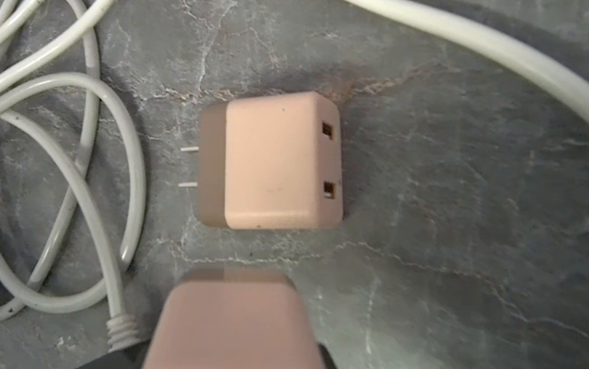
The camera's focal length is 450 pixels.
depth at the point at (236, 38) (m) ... 0.185
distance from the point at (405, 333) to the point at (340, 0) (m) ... 0.108
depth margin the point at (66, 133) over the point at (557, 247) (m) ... 0.096
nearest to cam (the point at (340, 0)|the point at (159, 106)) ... point at (340, 0)
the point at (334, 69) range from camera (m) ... 0.165
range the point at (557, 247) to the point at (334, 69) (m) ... 0.083
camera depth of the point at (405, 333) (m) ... 0.151
